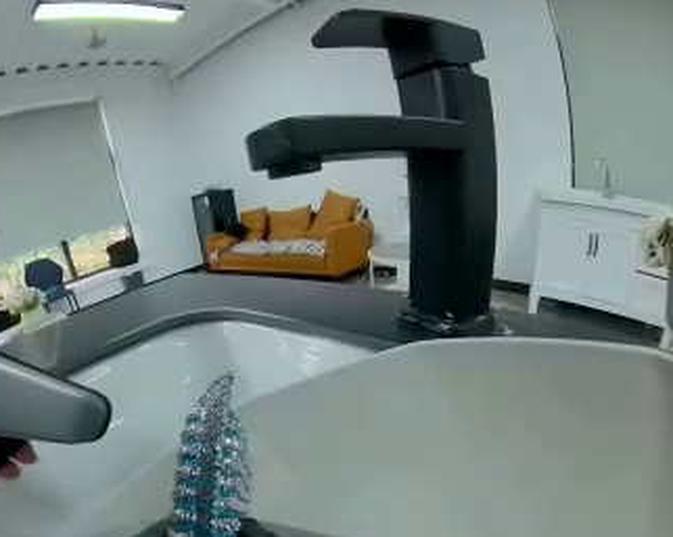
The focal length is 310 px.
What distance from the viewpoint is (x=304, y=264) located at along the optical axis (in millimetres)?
2850

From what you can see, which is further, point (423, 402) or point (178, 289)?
point (178, 289)

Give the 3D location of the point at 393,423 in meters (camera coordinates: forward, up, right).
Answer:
(0.172, -0.083, 0.037)

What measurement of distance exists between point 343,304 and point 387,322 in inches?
2.07

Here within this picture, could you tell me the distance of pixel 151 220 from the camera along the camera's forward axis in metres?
3.440

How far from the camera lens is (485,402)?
0.159 metres

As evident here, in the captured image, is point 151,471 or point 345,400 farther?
point 345,400

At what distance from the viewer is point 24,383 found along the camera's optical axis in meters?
0.078

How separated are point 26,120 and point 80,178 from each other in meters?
0.899

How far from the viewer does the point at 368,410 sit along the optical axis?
0.176 m

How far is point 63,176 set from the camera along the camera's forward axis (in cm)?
265.6

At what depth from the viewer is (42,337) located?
0.822 ft

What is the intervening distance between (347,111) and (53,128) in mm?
2987

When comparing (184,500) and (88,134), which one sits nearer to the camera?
(184,500)

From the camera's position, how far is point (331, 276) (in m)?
2.836

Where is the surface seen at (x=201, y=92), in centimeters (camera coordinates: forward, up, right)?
(348.9, 215.2, -138.8)

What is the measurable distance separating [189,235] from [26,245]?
1978mm
